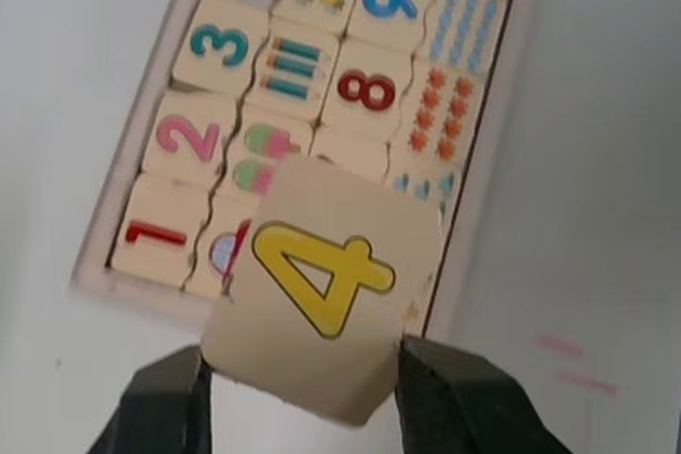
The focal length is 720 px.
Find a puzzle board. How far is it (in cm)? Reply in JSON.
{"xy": [346, 26], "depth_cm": 26.0}
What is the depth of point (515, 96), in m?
0.260
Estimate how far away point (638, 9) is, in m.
0.266
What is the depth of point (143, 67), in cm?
26.1
